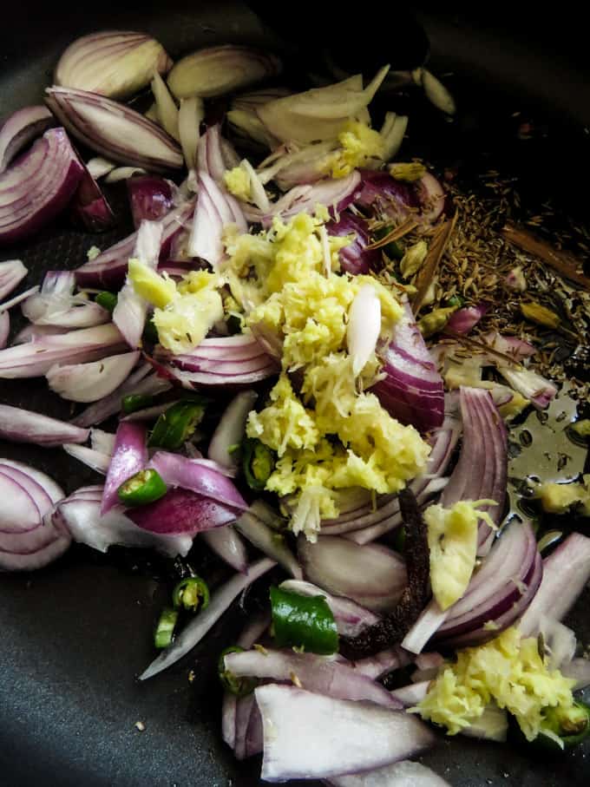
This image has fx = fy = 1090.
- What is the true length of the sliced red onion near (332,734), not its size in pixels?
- About 40 mm.
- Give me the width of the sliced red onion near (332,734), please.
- About 19 mm.
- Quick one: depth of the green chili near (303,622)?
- About 259 mm.
